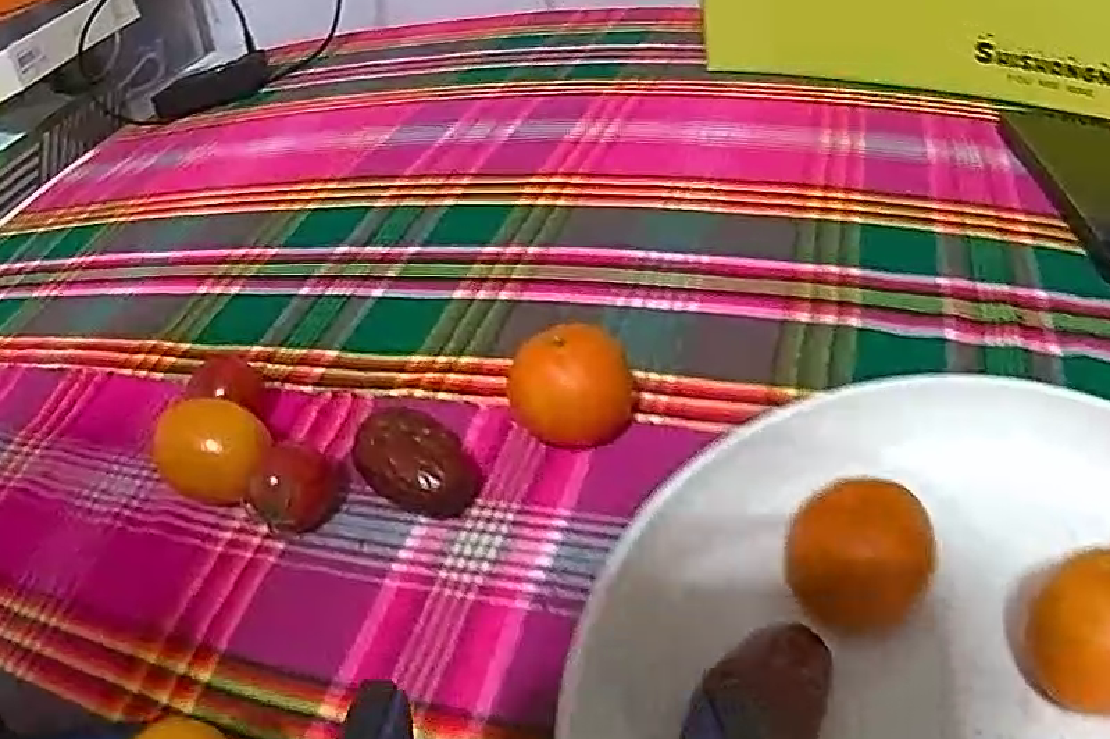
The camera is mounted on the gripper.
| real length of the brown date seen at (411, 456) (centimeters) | 4 |
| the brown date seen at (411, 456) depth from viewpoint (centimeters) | 23 |
